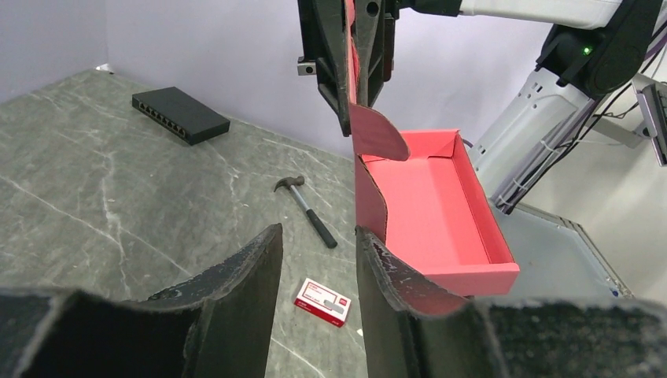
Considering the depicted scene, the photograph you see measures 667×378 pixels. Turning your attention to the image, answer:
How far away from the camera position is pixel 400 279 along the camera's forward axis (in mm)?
86

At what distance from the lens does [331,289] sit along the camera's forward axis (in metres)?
0.483

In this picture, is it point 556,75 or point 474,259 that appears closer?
point 474,259

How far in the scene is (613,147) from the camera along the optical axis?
0.973 meters

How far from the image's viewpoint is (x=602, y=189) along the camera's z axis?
1.058m

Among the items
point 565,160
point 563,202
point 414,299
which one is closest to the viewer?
point 414,299

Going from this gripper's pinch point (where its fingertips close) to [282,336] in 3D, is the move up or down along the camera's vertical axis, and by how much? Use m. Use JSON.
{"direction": "down", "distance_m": 0.156}

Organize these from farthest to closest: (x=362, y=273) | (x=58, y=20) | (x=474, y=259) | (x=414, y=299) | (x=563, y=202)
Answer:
(x=563, y=202), (x=58, y=20), (x=474, y=259), (x=362, y=273), (x=414, y=299)

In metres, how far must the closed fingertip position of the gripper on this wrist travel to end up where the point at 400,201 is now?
0.109

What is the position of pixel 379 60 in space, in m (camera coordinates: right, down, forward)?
(0.036, -0.099, 0.257)

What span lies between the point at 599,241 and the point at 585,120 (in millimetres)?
721

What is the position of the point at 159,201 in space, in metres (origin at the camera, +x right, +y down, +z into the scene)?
(-0.256, 0.015, 0.499)

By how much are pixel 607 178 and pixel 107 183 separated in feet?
4.255

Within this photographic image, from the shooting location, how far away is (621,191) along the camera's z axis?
3.488ft

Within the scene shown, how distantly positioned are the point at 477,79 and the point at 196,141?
58.6 centimetres

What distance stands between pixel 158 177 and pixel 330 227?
0.290m

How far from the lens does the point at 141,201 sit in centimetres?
48.7

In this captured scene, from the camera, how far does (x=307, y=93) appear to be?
30.21 inches

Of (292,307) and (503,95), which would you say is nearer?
(292,307)

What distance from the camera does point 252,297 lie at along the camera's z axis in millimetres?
90

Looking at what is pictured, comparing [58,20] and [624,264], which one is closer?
[58,20]

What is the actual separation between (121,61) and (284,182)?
504mm

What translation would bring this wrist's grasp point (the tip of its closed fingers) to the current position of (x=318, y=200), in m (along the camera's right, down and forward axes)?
(-0.019, 0.000, 0.483)

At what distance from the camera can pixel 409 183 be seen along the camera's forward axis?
253 mm

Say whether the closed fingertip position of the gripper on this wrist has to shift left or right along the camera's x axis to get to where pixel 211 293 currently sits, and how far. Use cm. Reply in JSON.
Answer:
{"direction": "left", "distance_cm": 2.1}

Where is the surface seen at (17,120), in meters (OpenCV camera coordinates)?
(-0.495, -0.111, 0.528)

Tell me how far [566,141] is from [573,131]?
0.027 meters
